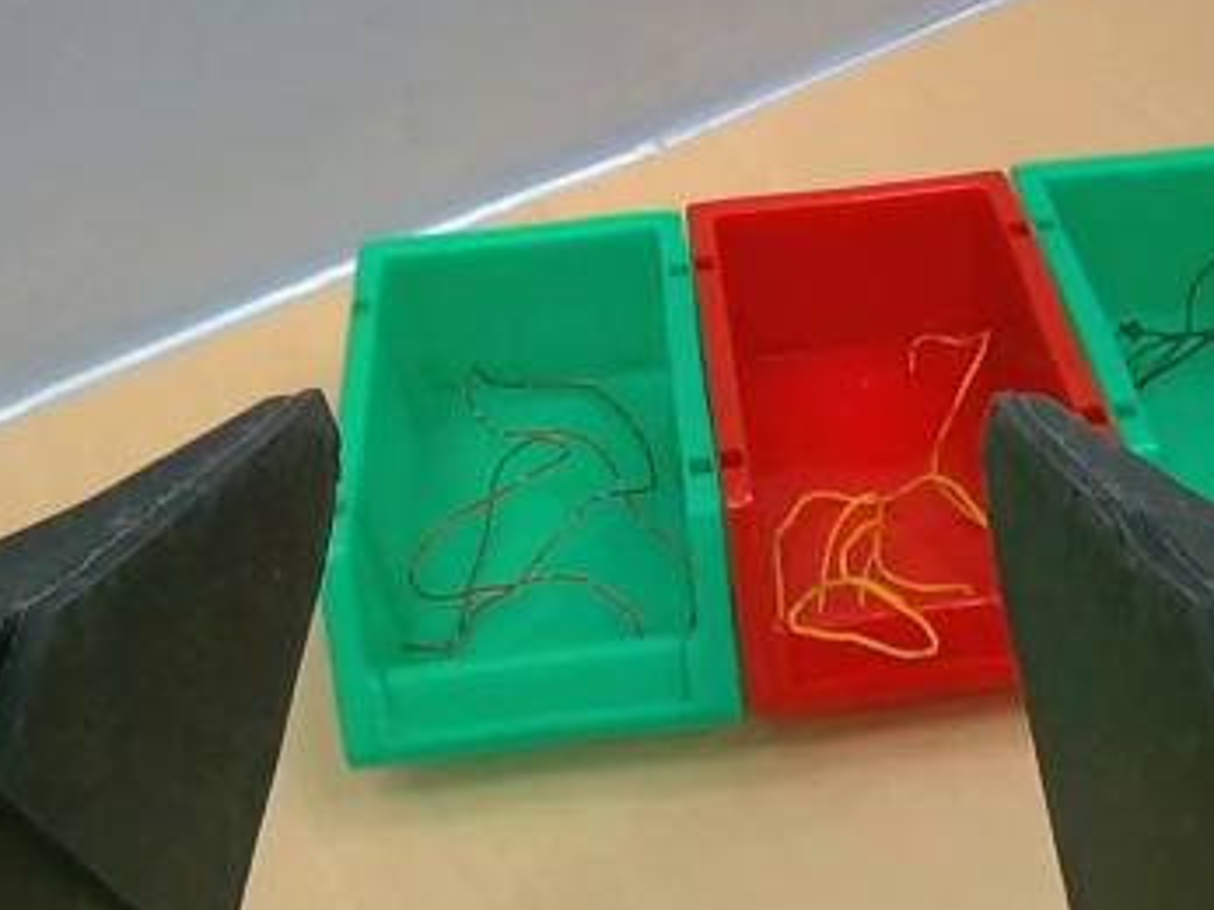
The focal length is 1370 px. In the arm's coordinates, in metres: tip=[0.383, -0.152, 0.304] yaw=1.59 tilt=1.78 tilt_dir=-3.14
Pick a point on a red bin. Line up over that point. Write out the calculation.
Red bin: at (788, 302)
Where the gripper would land: below the image
Gap right in the image: about 0.015 m
Gap up in the image: about 0.295 m
Image right, in the arm's axes = (cos(yaw), sin(yaw)) = (cos(1.59), sin(1.59)) = (-0.019, 1.000)
Image up, in the arm's axes = (-sin(yaw), cos(yaw)) = (-1.000, -0.019)
Move = gap right * image right + gap up * image up = 0.015 * (-0.019, 1.000) + 0.295 * (-1.000, -0.019) = (-0.295, 0.009) m
Target = tip + move = (0.383, -0.152) + (-0.295, 0.009) = (0.088, -0.143) m
Distance to move = sqrt((-0.295)^2 + 0.009^2) = 0.295 m
Lined up before the move (within 0.02 m)? 0.295 >= 0.02, so no
